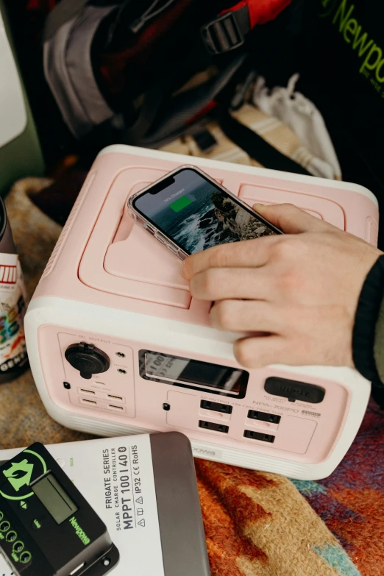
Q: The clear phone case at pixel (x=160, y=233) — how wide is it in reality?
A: Edge to edge, the clear phone case at pixel (x=160, y=233) spans 7.3 centimeters.
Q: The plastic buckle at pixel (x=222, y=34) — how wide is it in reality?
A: Edge to edge, the plastic buckle at pixel (x=222, y=34) spans 3.6 centimeters.
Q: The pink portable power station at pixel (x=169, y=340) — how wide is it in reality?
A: Edge to edge, the pink portable power station at pixel (x=169, y=340) spans 28.7 centimeters.
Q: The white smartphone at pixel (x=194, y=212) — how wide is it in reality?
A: Edge to edge, the white smartphone at pixel (x=194, y=212) spans 7.4 centimeters.
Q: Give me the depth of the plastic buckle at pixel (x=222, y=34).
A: The distance between the lens and the plastic buckle at pixel (x=222, y=34) is 80.7 centimeters.
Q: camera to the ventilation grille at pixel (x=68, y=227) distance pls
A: In this image, the depth of the ventilation grille at pixel (x=68, y=227) is roughly 69.9 centimeters.
